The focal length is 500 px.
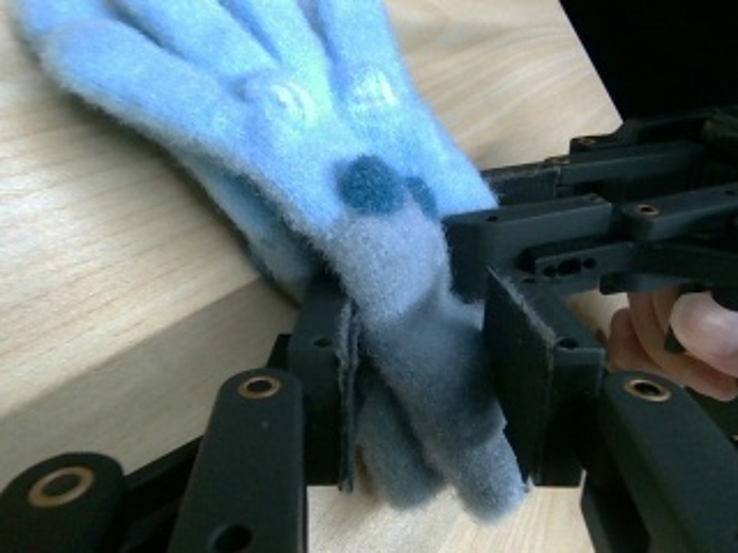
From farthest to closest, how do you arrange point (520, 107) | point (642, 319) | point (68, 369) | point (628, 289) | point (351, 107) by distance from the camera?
point (520, 107) > point (642, 319) > point (628, 289) > point (351, 107) > point (68, 369)

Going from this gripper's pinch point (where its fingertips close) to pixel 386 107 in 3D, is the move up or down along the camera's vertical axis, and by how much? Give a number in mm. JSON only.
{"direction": "up", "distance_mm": 41}

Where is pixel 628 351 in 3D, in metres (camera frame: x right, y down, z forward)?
(0.092, 0.026, 0.174)

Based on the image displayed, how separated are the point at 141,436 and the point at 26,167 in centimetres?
4.7

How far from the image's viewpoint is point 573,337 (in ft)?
0.223

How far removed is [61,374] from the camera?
0.244 ft

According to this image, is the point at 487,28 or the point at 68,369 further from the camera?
the point at 487,28

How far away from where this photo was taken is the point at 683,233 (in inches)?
4.37

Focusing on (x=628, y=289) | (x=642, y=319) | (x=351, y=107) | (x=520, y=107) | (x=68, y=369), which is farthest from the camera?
(x=520, y=107)

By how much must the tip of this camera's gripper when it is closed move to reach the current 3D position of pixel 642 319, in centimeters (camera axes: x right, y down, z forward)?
(8.1, 0.7, 5.4)

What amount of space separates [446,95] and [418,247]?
0.389 feet

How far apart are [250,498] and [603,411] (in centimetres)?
4.5

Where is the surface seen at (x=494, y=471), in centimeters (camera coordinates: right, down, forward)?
(2.2, 3.4, 8.5)

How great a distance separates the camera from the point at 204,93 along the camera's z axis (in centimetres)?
7.9

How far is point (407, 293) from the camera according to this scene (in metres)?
0.086

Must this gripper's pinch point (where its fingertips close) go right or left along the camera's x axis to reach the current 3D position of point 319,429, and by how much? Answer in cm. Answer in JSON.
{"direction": "left", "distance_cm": 1.9}

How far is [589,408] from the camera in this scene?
6.7 centimetres

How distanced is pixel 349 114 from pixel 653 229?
0.233 ft

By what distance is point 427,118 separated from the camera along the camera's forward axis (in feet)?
0.342

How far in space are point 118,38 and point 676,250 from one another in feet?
0.378

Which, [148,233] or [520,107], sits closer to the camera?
[148,233]

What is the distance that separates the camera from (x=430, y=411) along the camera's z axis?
0.085 m

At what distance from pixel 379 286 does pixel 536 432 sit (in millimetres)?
32

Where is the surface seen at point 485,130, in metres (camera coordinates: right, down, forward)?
(0.047, -0.059, 0.201)

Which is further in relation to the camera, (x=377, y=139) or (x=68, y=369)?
(x=377, y=139)

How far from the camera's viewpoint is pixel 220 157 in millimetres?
81

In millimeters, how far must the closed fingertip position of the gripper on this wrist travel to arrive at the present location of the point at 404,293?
29
